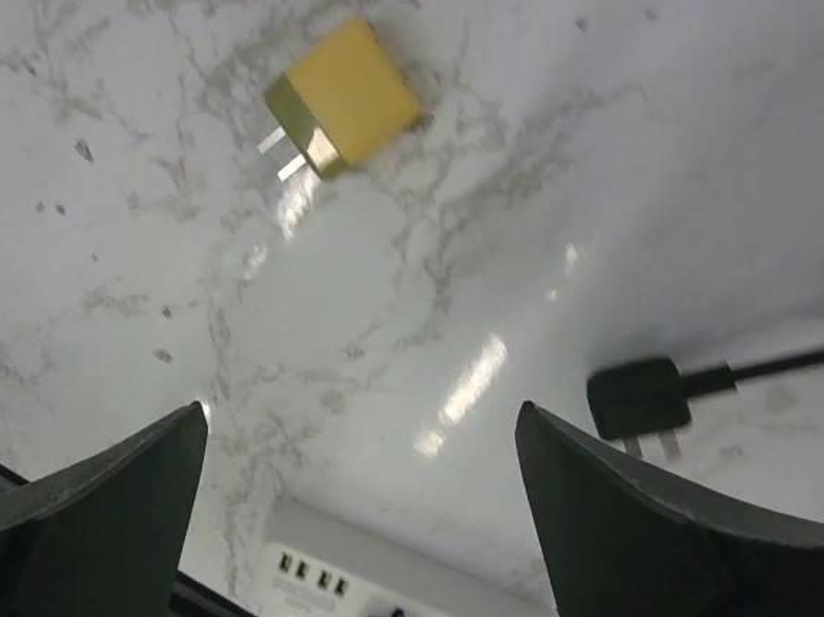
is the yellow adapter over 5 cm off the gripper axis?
No.

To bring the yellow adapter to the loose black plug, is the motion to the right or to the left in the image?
Right.

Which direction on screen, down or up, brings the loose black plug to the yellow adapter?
Up.

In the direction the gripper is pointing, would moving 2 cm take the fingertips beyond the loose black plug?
No.

